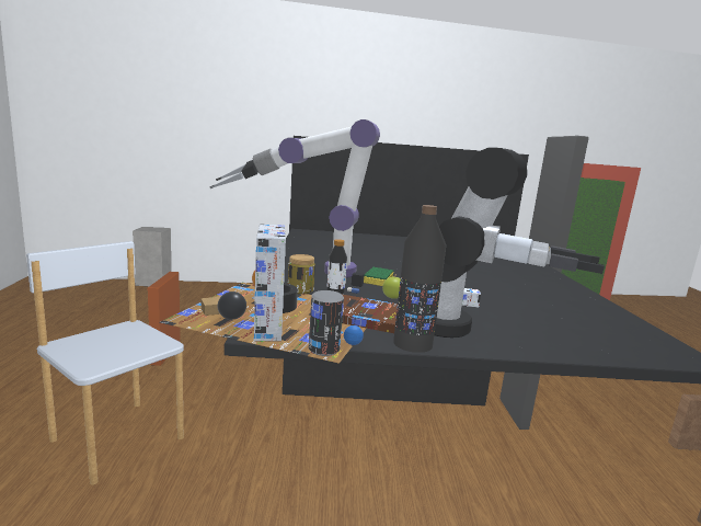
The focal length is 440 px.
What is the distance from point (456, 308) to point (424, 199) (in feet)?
4.024

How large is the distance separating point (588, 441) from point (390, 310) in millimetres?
1776

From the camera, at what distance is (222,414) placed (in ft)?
7.361

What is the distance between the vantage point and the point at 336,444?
2.090m

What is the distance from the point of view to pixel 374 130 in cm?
133.6

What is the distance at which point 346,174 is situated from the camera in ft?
4.607

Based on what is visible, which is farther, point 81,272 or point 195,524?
point 81,272

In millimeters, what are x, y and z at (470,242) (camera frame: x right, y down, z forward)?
(256, -43, 949)

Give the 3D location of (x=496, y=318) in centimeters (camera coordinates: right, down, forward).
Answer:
(39.6, 15.0, 120.4)

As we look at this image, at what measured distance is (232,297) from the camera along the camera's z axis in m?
1.024

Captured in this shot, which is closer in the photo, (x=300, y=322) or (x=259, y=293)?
(x=259, y=293)

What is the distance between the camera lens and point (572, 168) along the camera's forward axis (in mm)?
1981

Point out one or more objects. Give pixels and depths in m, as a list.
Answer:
- jar (301,273): 1.245 m
- can (325,322): 0.885 m
- bottle (337,267): 1.276 m
- ball (231,305): 1.017 m

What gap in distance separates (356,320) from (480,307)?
41.8 cm

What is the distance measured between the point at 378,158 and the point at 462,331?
1.295m

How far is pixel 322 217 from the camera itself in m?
2.220

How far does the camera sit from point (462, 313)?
1.114 m

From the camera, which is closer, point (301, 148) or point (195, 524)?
point (301, 148)
